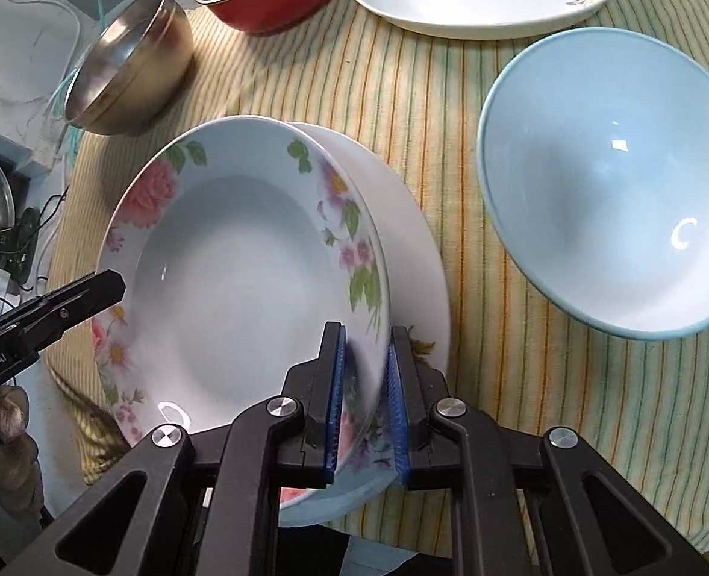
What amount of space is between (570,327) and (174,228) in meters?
0.190

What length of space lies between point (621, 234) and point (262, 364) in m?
0.164

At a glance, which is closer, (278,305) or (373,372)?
(373,372)

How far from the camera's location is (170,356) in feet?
0.563

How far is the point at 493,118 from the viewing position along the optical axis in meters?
0.115

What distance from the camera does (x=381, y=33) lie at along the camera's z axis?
0.637 feet

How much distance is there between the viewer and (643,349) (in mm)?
119

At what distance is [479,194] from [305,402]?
0.401ft

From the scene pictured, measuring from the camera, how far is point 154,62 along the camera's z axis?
8.31 inches

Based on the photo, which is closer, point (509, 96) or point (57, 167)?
point (509, 96)

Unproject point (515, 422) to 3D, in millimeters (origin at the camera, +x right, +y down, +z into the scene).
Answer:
(67, 58, 139)

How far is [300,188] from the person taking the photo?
143 millimetres

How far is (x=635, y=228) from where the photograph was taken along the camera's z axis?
0.122 m

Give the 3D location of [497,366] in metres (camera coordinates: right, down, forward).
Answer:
(0.059, 0.034, 0.147)

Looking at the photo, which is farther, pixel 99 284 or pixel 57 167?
pixel 57 167

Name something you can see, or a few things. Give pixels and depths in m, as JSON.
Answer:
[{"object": "pale blue bowl", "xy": [623, 215], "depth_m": 0.125}]

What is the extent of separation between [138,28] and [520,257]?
1.244 feet

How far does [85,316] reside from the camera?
0.135 metres
